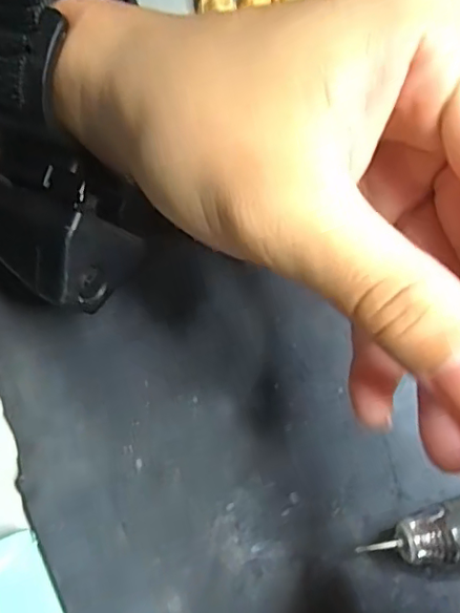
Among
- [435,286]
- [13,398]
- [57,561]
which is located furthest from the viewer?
[13,398]

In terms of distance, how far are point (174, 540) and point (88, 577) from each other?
28 mm

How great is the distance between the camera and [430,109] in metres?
0.128

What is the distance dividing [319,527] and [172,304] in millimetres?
92

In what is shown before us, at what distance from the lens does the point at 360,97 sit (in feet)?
0.423

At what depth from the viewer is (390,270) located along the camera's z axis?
120 millimetres

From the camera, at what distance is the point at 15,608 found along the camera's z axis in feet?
0.576

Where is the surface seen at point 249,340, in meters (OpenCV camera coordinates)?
(0.007, 0.012, 0.225)

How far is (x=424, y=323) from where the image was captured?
0.119 m

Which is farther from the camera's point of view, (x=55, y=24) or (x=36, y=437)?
(x=36, y=437)

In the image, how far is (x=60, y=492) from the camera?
195 millimetres

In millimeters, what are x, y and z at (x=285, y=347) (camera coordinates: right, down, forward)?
(20, 15, 224)

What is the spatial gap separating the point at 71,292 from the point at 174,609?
0.100 meters

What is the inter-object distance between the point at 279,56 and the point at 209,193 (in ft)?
0.113

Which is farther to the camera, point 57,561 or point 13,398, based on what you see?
point 13,398

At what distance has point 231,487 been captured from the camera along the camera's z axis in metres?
0.201

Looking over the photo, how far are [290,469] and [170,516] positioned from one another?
42 millimetres

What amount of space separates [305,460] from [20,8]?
160mm

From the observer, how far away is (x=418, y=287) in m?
0.119

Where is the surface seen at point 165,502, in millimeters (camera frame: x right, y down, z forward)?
(-21, 63, 198)

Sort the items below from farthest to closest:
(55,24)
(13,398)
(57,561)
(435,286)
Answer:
(13,398) > (57,561) > (55,24) > (435,286)

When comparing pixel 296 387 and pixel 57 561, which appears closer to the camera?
pixel 57 561

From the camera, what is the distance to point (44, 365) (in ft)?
0.700
